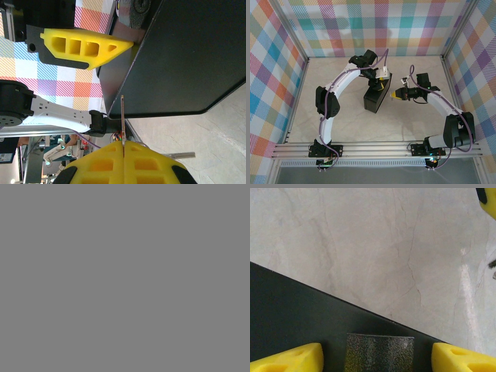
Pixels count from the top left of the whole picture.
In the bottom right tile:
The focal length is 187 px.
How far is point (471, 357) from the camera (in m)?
0.07
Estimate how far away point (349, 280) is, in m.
0.28
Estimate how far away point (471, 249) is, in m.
0.29
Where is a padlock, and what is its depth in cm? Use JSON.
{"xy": [378, 363], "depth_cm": 8.1}
